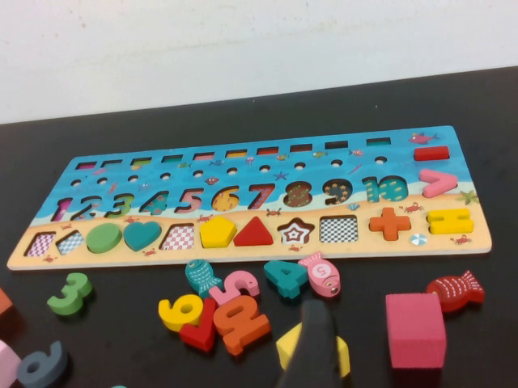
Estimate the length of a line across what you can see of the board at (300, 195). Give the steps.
Actual span ≈ 38.5 cm
Edge pixels: (42, 205), (475, 189)
Apparent span = √((475 - 42)² + (205 - 189)²) = 433 px
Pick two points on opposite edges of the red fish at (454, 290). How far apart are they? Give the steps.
Actual span ≈ 2.1 cm
Edge pixels: (450, 276), (460, 308)
Apparent span = √((460 - 450)² + (308 - 276)²) = 34 px
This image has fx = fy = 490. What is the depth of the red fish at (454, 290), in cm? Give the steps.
Distance from the camera = focal length · actual span / apparent span = 490 · 2.1 / 34 = 30.3 cm
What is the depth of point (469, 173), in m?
0.409
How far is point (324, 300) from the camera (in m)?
0.345
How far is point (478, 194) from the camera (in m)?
0.392
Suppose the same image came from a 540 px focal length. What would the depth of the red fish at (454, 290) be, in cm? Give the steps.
Distance from the camera = focal length · actual span / apparent span = 540 · 2.1 / 34 = 33.4 cm
